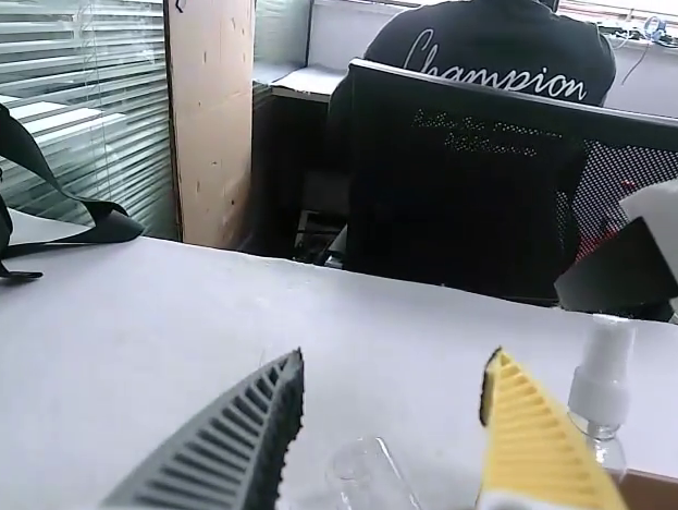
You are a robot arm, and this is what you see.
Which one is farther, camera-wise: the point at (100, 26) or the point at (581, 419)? The point at (100, 26).
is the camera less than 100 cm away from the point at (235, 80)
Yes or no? No.
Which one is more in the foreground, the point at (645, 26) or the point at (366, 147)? The point at (366, 147).
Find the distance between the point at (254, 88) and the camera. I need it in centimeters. Roughly 186.9 cm.
